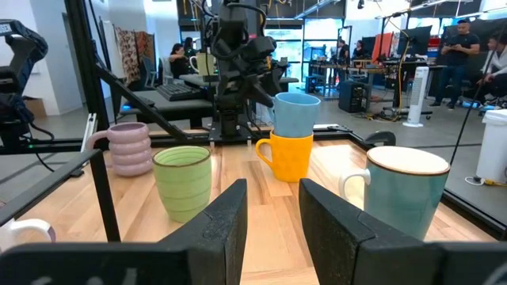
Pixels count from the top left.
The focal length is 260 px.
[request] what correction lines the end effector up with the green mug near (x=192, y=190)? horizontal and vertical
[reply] 9.8 centimeters left / 14.1 centimeters down.
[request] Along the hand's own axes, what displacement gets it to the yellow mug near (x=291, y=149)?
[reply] 6.7 centimeters right / 13.0 centimeters down / 37.6 centimeters forward.
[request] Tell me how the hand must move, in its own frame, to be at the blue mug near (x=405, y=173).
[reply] 17.1 centimeters right / 8.1 centimeters down / 17.4 centimeters forward.
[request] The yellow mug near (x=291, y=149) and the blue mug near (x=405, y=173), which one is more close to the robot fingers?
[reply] The blue mug.
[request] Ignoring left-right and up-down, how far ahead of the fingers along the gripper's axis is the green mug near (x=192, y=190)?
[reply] 23.7 centimeters.
